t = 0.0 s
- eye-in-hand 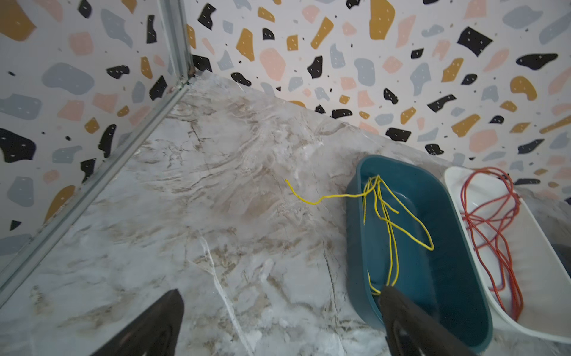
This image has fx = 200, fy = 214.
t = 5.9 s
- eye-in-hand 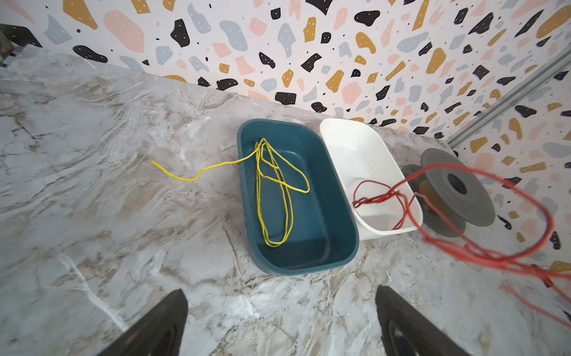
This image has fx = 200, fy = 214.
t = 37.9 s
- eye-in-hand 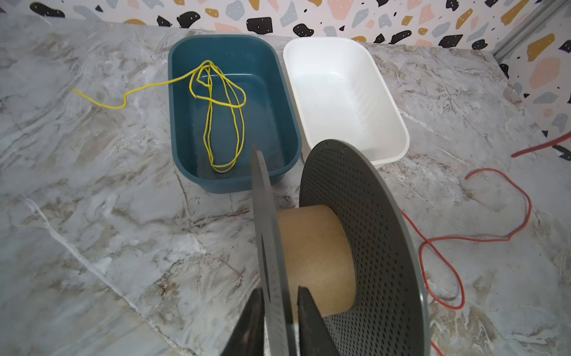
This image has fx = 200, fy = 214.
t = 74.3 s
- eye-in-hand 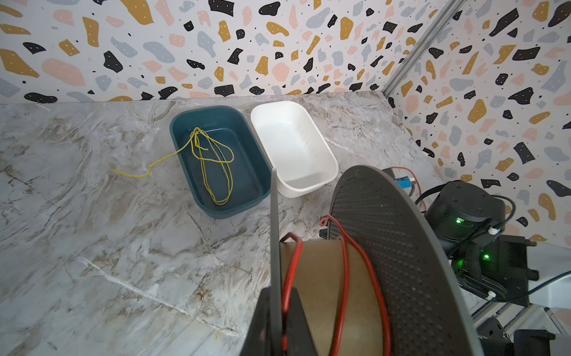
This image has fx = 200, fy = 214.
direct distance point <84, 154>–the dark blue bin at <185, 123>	204 mm
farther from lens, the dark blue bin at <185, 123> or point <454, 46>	Point <454, 46>
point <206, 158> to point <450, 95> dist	798 mm
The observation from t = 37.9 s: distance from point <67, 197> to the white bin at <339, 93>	464 mm
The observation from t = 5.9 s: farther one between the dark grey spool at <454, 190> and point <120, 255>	The dark grey spool at <454, 190>
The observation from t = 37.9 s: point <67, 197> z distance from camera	266 mm
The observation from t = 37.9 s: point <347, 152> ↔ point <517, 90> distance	768 mm
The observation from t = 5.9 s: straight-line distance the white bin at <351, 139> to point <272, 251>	322 mm
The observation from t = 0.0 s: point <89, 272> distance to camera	232 mm
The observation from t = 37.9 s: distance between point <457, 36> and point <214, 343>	810 mm
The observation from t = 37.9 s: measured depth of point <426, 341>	88 mm
